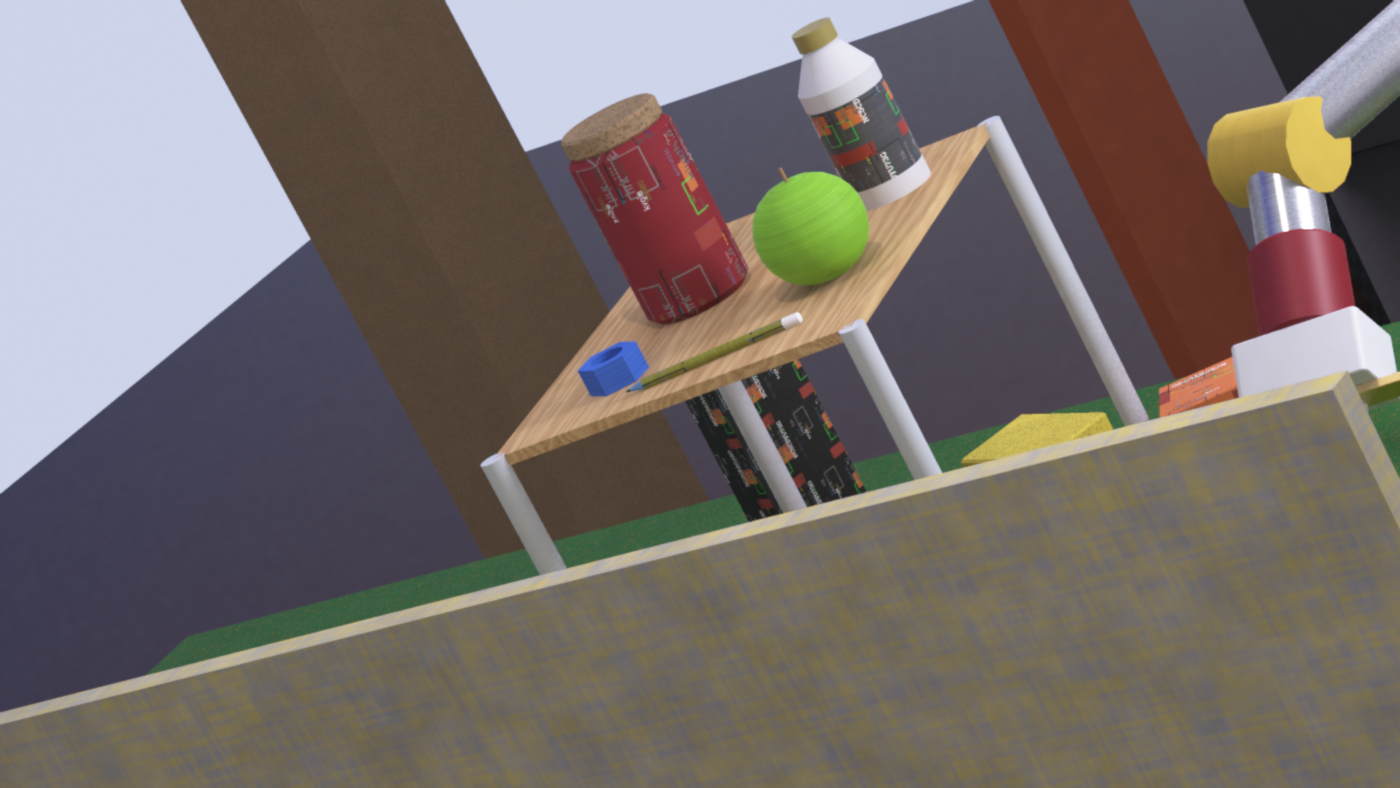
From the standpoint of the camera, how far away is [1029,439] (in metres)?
3.308

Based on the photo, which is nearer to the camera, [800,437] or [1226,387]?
[1226,387]

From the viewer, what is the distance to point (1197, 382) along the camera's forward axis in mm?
3154

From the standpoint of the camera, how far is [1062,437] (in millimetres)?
3274

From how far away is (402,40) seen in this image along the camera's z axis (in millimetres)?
5455

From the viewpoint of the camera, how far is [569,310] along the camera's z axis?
559.1 centimetres

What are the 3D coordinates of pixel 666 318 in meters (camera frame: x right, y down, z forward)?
(-0.023, -0.052, 3.006)

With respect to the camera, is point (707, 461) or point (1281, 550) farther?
point (707, 461)

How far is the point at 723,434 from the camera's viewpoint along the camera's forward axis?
3.348m

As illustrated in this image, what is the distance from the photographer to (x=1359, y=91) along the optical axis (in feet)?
9.067

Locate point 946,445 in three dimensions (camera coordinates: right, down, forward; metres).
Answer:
(0.200, 0.042, 3.526)

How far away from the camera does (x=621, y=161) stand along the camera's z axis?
2966 mm

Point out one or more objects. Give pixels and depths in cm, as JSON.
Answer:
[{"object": "jar", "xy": [654, 209], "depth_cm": 297.5}, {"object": "nut", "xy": [613, 369], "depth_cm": 291.6}]

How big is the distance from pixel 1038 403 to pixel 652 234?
9.498 feet

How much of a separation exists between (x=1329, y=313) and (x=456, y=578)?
132.0 centimetres

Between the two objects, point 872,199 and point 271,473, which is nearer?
point 872,199

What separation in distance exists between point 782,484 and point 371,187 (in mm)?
2213

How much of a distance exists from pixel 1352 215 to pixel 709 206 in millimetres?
3056
